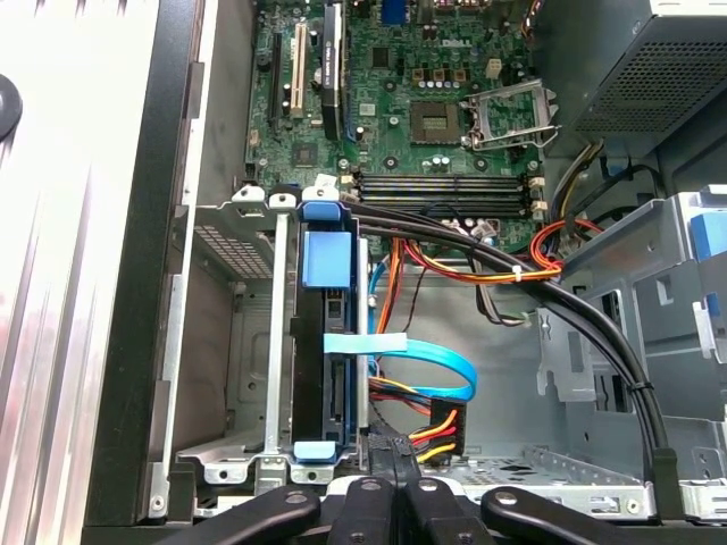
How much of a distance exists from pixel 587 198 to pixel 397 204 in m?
0.148

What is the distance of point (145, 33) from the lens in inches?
16.65

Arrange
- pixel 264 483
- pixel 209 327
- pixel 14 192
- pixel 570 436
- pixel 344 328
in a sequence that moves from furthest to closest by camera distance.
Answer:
pixel 14 192, pixel 570 436, pixel 209 327, pixel 344 328, pixel 264 483

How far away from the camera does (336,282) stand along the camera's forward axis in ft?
0.668

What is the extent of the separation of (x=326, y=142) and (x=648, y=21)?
0.231 m

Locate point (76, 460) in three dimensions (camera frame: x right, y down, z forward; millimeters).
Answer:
(-214, 137, 331)

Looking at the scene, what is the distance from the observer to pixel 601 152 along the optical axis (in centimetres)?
37.6

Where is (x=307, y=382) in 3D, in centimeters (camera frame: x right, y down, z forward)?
(-2.4, 4.6, 19.5)

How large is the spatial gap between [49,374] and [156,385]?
0.764ft

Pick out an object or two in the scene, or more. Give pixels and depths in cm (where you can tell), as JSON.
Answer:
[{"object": "disk", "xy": [331, 365], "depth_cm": 19.6}, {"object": "light-blue flat cable", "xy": [436, 353]}]

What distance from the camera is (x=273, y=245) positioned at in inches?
10.23

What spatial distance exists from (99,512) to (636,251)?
278 mm

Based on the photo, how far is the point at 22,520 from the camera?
1.051 ft

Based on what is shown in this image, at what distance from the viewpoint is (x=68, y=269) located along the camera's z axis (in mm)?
365

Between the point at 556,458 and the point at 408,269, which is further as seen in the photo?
the point at 408,269

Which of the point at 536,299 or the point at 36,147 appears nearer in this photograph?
the point at 536,299

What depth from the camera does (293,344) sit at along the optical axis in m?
0.199

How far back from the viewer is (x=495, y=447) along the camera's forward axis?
0.333m
